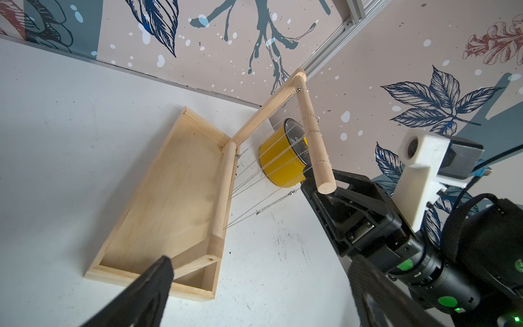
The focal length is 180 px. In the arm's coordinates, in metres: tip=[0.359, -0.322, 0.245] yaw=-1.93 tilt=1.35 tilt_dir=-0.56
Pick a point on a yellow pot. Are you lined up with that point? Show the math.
Yellow pot: pixel (284, 172)
Going straight down, the gripper lands at: (128, 319)
Error right in the picture ≈ 0.229 m
Error up in the picture ≈ 0.307 m
Picture right, in the arm's axes = (cos(yaw), sin(yaw)) = (cos(-1.93), sin(-1.93)) = (-0.352, -0.936)
Picture up, in the arm's axes = (-sin(yaw), cos(yaw)) = (0.936, -0.352)
Move = error right × picture right + error up × picture up = 0.229 × (-0.352, -0.936) + 0.307 × (0.936, -0.352) = (0.207, -0.322) m
New position = tip + move = (0.359, -0.322) + (0.207, -0.322) = (0.566, -0.644) m
Distance to move = √(0.207² + (-0.322)²) = 0.383 m
Lined up (within 0.02 m)? 0.383 ≥ 0.02, so no
